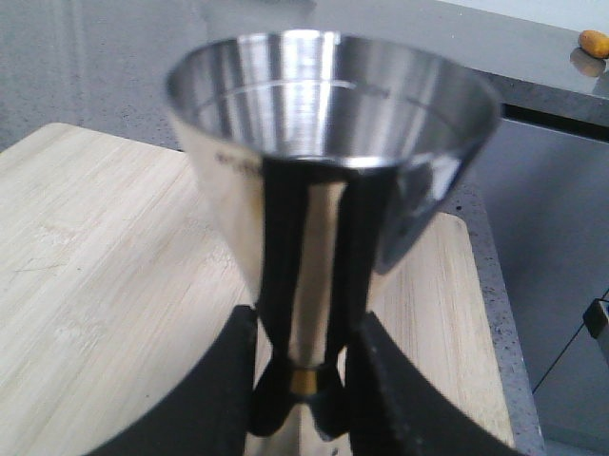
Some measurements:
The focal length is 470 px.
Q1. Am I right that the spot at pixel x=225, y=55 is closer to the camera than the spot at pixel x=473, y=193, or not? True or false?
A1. True.

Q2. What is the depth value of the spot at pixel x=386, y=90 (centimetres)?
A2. 11.4

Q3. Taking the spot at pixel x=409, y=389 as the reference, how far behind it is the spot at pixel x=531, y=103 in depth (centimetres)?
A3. 63.7

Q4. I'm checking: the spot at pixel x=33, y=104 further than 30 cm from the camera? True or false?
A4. True.

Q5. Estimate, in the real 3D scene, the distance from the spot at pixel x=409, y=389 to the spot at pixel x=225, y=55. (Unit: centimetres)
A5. 7.7

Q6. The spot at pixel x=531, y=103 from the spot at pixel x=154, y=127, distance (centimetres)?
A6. 58.7

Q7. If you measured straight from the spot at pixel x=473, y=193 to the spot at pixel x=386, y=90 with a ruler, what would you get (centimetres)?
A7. 30.2

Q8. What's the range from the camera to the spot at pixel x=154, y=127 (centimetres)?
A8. 36.4

